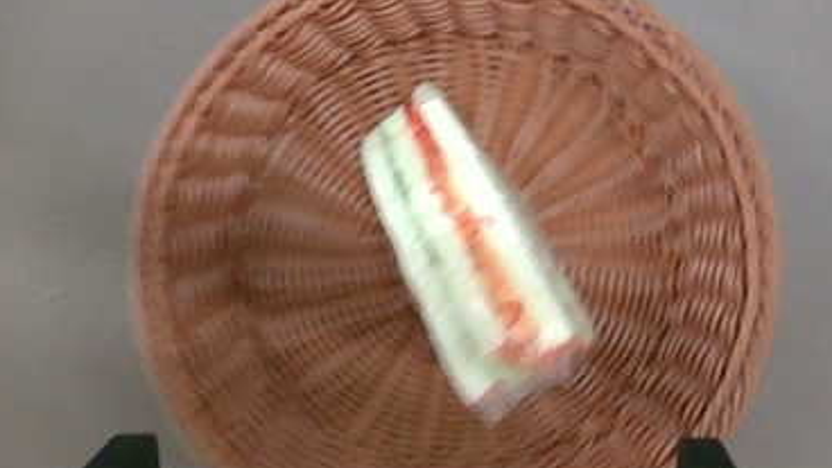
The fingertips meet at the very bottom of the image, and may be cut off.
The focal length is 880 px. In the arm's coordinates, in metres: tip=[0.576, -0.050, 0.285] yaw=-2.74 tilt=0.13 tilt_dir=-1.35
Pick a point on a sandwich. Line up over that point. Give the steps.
Sandwich: at (473, 258)
Spot straight below the gripper: (446, 285)
Gap right in the image ≈ 0.011 m
Gap up in the image ≈ 0.011 m
Image right, in the arm's axes = (cos(yaw), sin(yaw)) = (cos(-2.74), sin(-2.74)) = (-0.920, -0.391)
Image up, in the arm's axes = (-sin(yaw), cos(yaw)) = (0.391, -0.920)
Move = gap right × image right + gap up × image up = 0.011 × (-0.920, -0.391) + 0.011 × (0.391, -0.920) = (-0.006, -0.014) m
Target = tip + move = (0.576, -0.050) + (-0.006, -0.014) = (0.570, -0.064) m
Length of the move = √((-0.006)² + (-0.014)²) = 0.015 m
Lined up before moving (within 0.02 m)? 0.015 < 0.02, so yes
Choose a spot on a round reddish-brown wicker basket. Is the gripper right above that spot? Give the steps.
Round reddish-brown wicker basket: at (256, 297)
Spot straight below the gripper: (446, 285)
Gap right in the image ≈ -0.097 m
Gap up in the image ≈ -0.022 m
Image right, in the arm's axes = (cos(yaw), sin(yaw)) = (cos(-2.74), sin(-2.74)) = (-0.920, -0.391)
Image up, in the arm's axes = (-sin(yaw), cos(yaw)) = (0.391, -0.920)
Move = gap right × image right + gap up × image up = -0.097 × (-0.920, -0.391) + (-0.022) × (0.391, -0.920) = (0.081, 0.058) m
Target = tip + move = (0.576, -0.050) + (0.081, 0.058) = (0.657, 0.008) m
Length of the move = √(0.081² + 0.058²) = 0.100 m
Lined up (within 0.02 m)? 0.100 ≥ 0.02, so no
